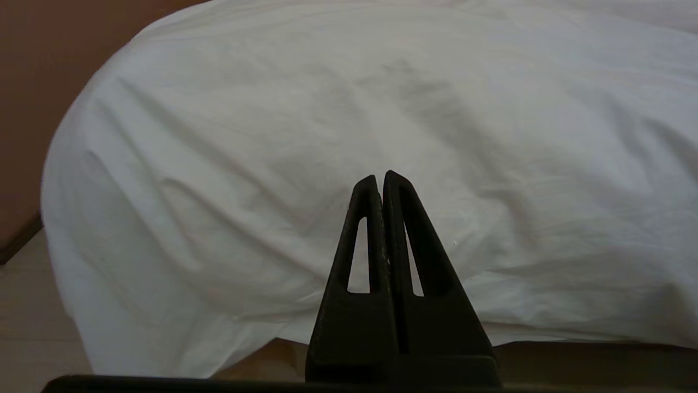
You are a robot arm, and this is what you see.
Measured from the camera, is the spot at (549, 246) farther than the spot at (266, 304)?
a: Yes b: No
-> b
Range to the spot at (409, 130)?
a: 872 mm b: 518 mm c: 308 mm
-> c
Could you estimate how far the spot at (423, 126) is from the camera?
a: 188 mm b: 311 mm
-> b
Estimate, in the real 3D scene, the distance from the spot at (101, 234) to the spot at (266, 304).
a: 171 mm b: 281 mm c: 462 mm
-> a
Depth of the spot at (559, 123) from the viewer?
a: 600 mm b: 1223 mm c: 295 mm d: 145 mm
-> c
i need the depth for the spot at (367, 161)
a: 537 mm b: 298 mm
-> b
